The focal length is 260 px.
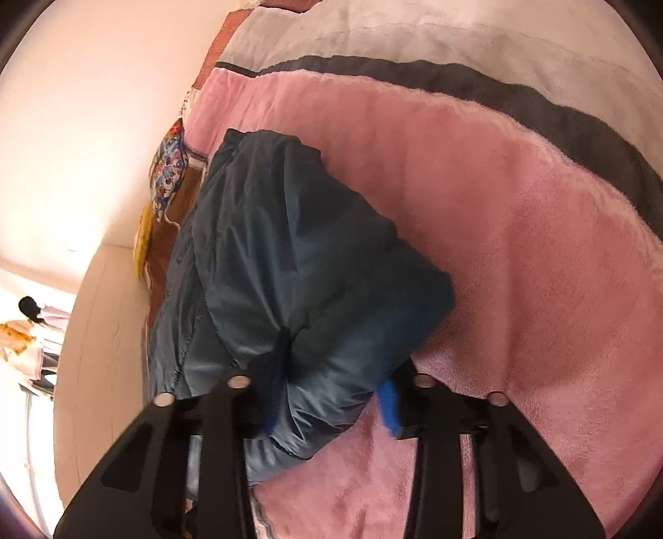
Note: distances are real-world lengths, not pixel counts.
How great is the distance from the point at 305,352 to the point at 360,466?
0.282 ft

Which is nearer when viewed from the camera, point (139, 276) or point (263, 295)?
point (263, 295)

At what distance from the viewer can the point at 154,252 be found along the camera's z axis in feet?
3.815

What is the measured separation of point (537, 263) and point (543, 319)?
2.2 centimetres

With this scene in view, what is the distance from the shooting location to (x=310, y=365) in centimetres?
9.4

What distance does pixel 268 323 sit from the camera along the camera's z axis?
0.404 feet

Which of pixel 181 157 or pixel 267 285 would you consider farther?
pixel 181 157

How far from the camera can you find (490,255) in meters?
0.093

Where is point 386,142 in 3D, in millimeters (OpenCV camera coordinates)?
(37, -86, 150)

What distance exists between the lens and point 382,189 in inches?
5.75

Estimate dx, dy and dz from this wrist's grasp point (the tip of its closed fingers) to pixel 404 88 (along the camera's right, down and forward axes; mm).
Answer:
(54, -173, 18)

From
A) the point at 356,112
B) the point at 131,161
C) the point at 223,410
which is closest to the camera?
the point at 223,410

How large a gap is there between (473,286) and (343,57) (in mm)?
292

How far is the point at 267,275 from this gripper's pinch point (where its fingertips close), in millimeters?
49

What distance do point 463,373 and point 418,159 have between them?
0.369 feet

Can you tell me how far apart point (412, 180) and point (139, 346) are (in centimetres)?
145.0

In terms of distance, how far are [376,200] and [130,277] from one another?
1772mm

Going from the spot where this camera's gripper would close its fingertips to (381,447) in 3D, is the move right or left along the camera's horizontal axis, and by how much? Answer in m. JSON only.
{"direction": "right", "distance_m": 0.027}

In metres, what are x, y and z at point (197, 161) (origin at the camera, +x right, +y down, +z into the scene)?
(-0.541, -0.472, 0.899)

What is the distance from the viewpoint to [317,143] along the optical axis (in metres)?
0.214

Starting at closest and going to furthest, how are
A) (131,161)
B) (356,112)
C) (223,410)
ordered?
(223,410) < (356,112) < (131,161)

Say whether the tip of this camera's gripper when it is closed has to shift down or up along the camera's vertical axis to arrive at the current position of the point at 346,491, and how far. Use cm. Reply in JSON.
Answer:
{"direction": "down", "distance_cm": 9.7}

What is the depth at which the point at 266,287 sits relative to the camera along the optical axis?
0.132 metres

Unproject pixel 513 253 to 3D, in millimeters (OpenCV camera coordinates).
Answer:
(74, -9, 85)

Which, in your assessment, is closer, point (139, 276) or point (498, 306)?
point (498, 306)

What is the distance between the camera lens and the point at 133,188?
1257mm

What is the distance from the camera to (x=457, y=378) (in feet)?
0.309
